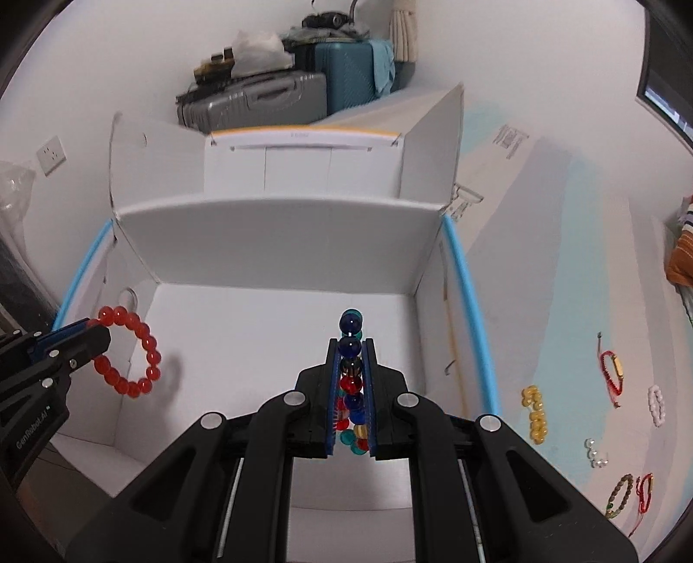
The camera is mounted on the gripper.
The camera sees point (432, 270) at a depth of 23 centimetres.
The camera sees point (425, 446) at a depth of 5 centimetres.
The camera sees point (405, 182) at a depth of 38 centimetres.
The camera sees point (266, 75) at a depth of 60 centimetres.
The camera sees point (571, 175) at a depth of 60 centimetres.
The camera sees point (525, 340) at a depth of 26 centimetres.
